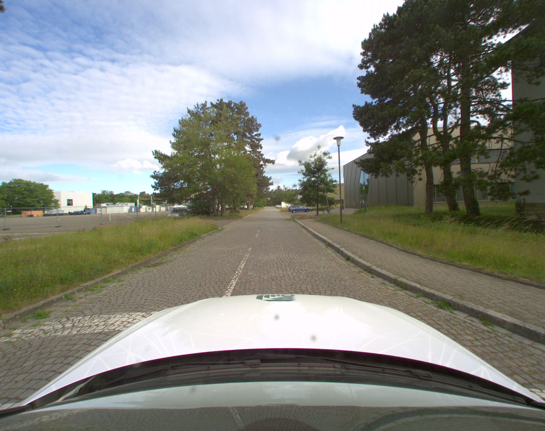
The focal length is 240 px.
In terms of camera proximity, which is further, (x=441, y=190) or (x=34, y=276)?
(x=441, y=190)

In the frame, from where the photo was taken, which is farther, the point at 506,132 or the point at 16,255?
the point at 506,132

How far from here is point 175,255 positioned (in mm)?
8696

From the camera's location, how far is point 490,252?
5197 mm

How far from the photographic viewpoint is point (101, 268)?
223 inches

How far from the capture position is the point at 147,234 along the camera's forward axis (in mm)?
9282

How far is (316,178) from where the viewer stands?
26.1m

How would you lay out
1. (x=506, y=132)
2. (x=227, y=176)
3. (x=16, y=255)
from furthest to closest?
(x=227, y=176)
(x=506, y=132)
(x=16, y=255)

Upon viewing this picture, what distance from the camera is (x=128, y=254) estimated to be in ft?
23.6

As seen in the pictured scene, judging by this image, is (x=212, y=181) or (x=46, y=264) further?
(x=212, y=181)

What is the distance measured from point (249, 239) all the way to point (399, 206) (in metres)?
23.9

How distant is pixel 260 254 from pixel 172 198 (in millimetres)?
32604

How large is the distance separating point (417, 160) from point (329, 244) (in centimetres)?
778

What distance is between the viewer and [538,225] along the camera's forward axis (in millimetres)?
15045

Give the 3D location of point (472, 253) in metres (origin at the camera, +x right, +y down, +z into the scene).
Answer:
(4.64, 0.87, 5.51)

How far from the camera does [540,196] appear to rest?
49.2 ft

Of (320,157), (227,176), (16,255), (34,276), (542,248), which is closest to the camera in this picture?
(34,276)

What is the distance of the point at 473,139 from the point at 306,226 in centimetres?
1003

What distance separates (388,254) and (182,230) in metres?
9.34

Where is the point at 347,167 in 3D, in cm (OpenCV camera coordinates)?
(1690, -1052, 5210)

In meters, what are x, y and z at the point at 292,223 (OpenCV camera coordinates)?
(1.76, 0.64, 20.14)

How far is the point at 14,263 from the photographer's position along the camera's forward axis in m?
5.83

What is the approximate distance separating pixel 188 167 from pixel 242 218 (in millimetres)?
10061
